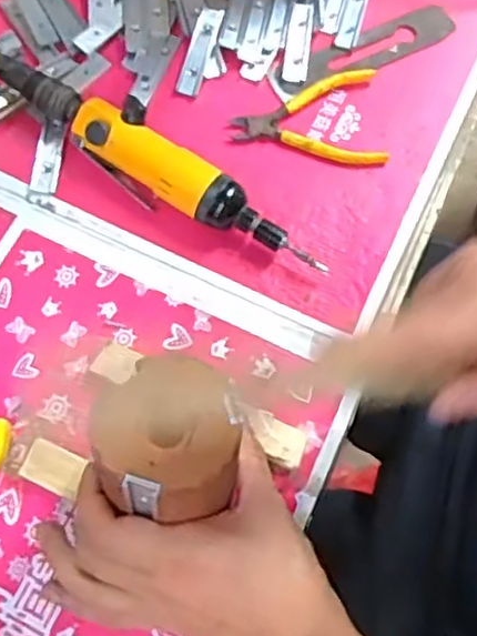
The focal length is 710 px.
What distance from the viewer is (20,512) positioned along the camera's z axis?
45.7cm

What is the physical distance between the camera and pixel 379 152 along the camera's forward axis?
0.540 meters

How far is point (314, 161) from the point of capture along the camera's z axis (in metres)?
0.546

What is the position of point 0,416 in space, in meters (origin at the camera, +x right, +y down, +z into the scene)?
(-0.155, 0.064, 0.471)

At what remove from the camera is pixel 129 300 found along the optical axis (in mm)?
509

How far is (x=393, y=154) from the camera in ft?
1.804

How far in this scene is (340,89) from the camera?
22.16 inches

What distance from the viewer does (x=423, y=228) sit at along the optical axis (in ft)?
1.738

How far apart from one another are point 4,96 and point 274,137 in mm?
218

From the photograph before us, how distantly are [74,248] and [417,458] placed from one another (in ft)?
0.936

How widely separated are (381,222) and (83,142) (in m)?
0.230

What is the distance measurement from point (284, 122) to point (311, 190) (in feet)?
0.202

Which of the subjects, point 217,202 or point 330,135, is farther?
point 330,135

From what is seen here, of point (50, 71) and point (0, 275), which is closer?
point (0, 275)

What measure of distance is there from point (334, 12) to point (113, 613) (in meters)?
0.488

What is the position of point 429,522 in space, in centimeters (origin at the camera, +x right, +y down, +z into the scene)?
(11.9, 12.6, 44.8)

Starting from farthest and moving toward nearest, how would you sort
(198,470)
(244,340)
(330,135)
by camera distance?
(330,135) > (244,340) > (198,470)

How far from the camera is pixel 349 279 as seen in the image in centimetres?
51.2

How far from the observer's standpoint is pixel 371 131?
1.828 ft

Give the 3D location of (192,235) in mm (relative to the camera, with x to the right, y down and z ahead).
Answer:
(-34, -62, 525)

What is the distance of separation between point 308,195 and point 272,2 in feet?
0.614

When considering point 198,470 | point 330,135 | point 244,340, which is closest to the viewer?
point 198,470

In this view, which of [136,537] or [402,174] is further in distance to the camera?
[402,174]
